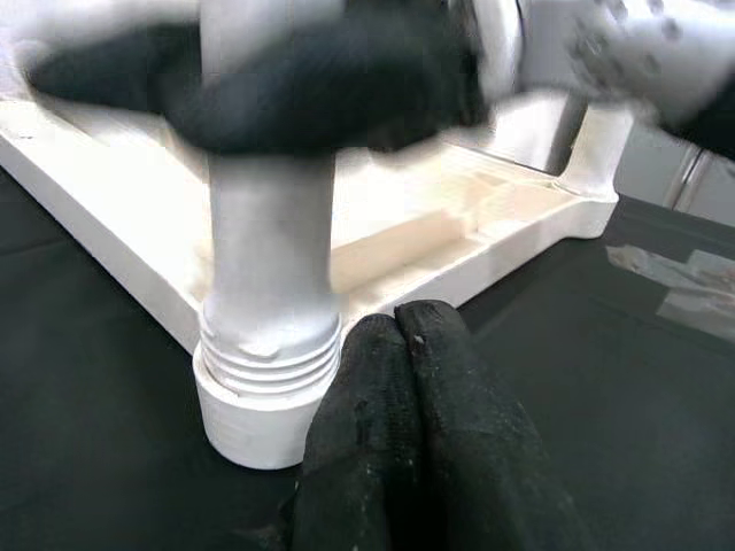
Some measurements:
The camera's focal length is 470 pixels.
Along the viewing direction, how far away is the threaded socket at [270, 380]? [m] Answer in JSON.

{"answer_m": 0.148}

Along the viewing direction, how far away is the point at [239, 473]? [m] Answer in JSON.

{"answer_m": 0.169}

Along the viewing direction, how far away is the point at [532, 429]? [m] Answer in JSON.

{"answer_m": 0.061}

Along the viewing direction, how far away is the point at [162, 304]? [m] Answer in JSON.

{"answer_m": 0.213}

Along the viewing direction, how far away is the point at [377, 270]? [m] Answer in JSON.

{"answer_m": 0.262}

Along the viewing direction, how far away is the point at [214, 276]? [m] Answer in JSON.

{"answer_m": 0.145}

